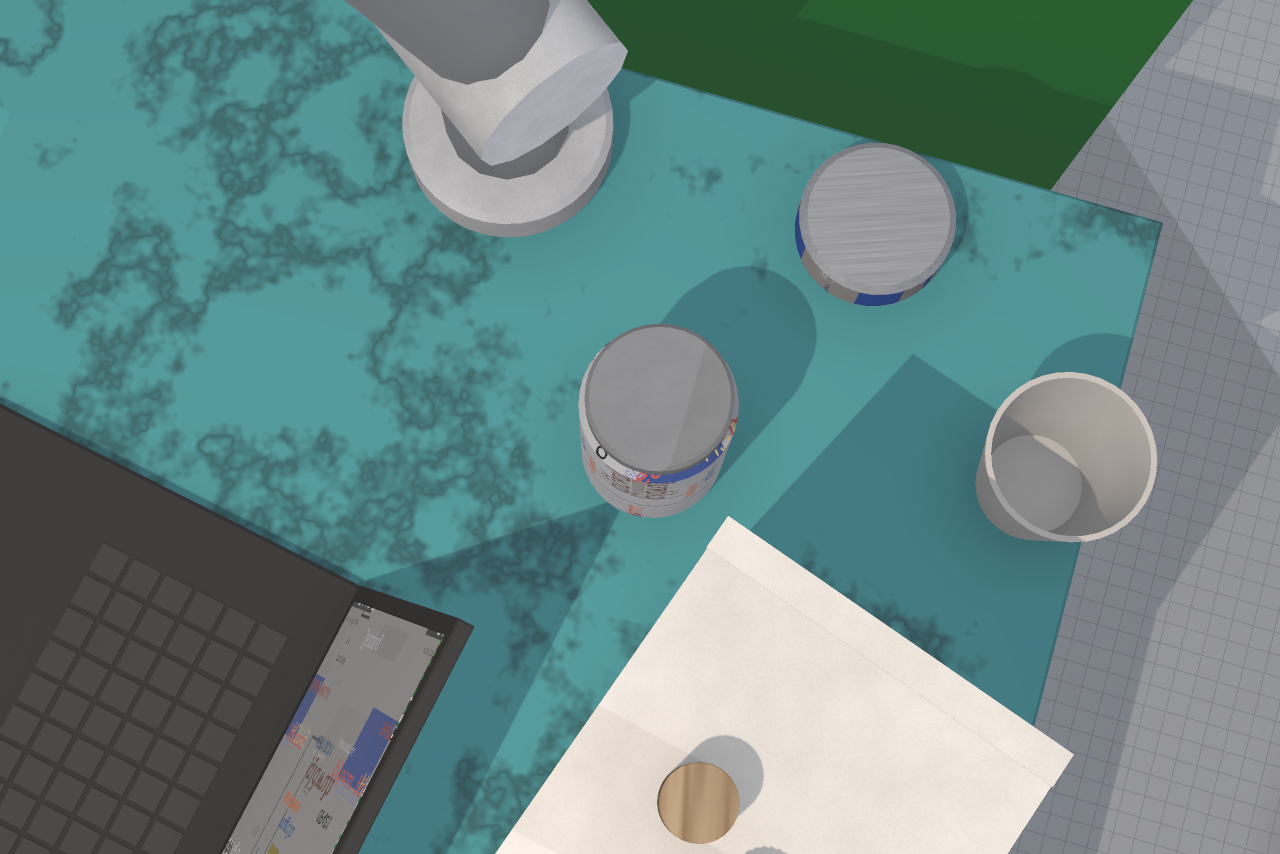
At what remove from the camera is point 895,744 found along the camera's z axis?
2.561 feet

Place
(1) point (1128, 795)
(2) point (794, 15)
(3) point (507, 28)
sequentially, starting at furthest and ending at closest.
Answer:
(1) point (1128, 795)
(2) point (794, 15)
(3) point (507, 28)

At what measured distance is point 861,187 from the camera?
3.620 ft

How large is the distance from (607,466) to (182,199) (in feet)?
1.04

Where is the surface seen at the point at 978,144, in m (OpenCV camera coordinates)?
(0.277, -0.231, 1.673)

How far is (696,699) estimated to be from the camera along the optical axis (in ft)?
2.57

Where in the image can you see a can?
(874, 224)

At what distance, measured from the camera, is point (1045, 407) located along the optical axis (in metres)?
1.07

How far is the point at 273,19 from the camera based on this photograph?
45.31 inches

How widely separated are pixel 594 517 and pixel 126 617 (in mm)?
253

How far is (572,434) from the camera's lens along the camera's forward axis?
111.3cm

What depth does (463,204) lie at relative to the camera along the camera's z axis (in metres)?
1.10

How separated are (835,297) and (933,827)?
16.46 inches

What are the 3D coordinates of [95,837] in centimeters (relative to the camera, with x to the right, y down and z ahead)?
(-28.2, 21.2, 105.9)

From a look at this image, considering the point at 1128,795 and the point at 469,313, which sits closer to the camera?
the point at 469,313

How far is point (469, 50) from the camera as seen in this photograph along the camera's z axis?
0.88 m

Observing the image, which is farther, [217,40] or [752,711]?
[217,40]

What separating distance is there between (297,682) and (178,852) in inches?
4.15

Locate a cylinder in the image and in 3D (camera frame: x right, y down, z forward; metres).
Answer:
(698, 802), at (0.021, 0.137, 0.748)
